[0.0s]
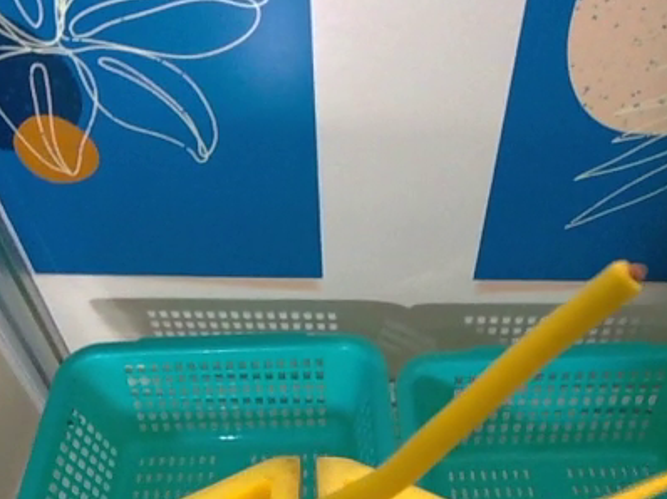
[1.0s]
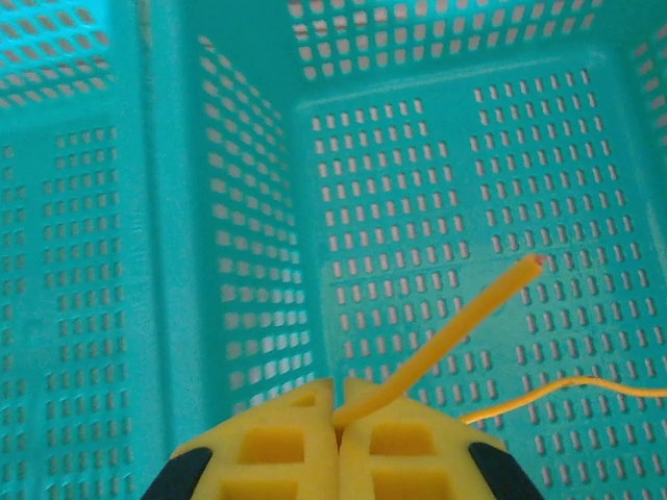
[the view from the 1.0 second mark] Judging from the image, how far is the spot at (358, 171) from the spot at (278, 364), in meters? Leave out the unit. 0.120
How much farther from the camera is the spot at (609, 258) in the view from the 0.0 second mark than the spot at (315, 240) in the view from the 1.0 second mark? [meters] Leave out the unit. 0.291
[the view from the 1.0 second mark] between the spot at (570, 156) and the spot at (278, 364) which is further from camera spot at (570, 156)
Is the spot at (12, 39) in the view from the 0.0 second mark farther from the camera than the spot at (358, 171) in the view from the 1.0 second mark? yep
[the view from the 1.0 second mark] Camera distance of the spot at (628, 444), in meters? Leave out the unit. 0.204
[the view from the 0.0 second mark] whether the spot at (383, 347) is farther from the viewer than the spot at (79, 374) yep
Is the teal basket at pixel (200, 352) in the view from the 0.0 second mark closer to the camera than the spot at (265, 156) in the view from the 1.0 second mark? nope
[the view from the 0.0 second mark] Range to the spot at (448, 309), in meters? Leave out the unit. 0.575
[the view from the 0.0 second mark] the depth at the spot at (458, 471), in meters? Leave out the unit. 0.559
